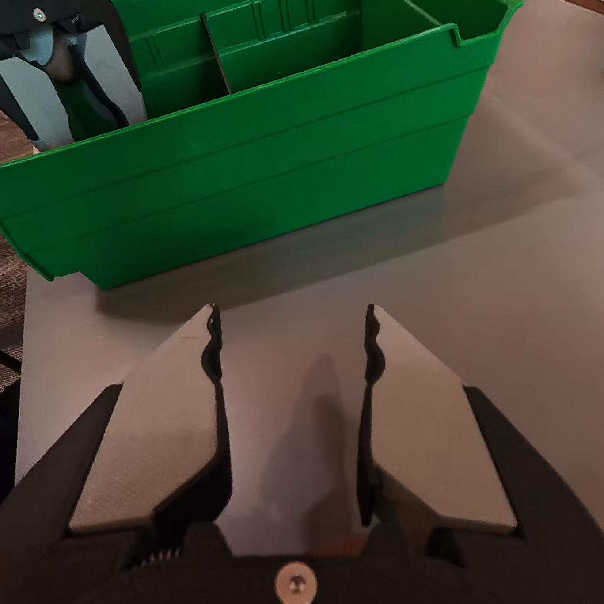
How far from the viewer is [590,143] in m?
0.278

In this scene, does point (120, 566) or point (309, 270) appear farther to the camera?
point (309, 270)

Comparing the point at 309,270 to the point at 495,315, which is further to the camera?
the point at 309,270

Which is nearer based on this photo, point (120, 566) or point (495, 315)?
point (120, 566)

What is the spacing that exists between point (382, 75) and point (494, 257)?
0.400 feet

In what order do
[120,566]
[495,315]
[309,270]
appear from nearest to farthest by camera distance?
[120,566] → [495,315] → [309,270]

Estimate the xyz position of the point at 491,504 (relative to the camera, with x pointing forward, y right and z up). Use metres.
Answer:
(0.061, 0.034, -0.037)

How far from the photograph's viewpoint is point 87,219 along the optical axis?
201 millimetres

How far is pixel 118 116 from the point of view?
0.277 m

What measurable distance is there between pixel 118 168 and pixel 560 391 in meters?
0.245

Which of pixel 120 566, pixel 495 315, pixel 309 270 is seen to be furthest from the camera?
pixel 309 270

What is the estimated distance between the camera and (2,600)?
0.046m

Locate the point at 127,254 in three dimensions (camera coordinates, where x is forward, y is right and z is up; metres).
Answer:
(0.228, -0.111, 0.028)

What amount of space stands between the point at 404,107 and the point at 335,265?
95mm

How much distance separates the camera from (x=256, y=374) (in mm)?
202

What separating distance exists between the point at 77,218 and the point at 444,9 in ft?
0.834

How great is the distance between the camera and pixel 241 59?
1.121 feet

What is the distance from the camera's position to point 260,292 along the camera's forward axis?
238mm

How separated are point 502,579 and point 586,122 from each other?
0.353m

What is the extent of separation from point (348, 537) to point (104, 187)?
207 millimetres

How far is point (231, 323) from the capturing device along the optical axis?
22.6cm

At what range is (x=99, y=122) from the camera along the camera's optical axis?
29.3cm

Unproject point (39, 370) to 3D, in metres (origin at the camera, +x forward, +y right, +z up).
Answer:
(0.225, -0.171, -0.046)
